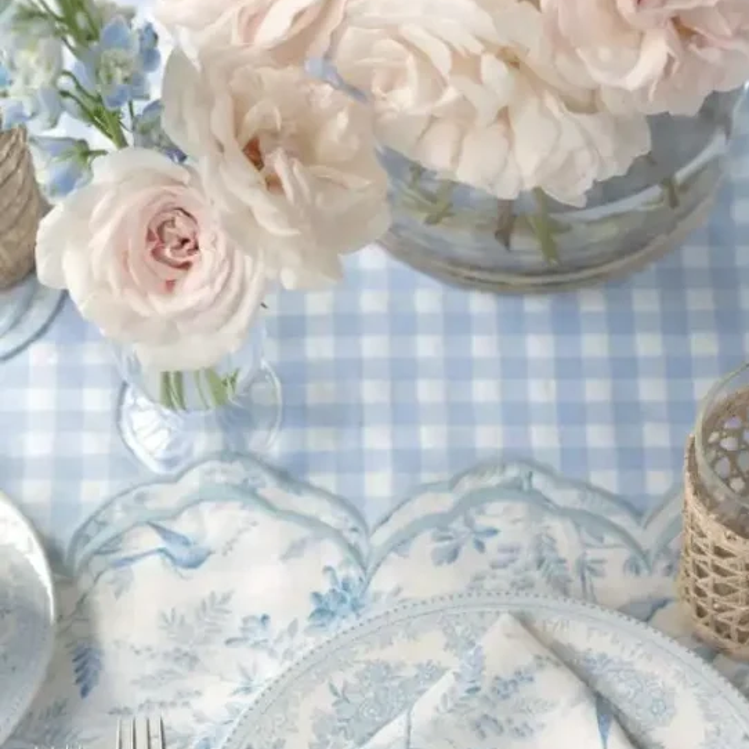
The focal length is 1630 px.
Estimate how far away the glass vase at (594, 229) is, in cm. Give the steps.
Opposite edges: (385, 239), (720, 179)
Real size ≈ 17.8 cm
Size in pixels = √((720 − 385)² + (239 − 179)²) = 340 px
Depth = focal length × real size ÷ size in pixels = 1630 × 17.8 ÷ 340 = 85.3 cm
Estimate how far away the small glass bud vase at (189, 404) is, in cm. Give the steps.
Opposite edges: (116, 420), (279, 381)
Real size ≈ 8.9 cm
Size in pixels = √((279 − 116)² + (420 − 381)²) = 168 px
Depth = focal length × real size ÷ size in pixels = 1630 × 8.9 ÷ 168 = 86.4 cm
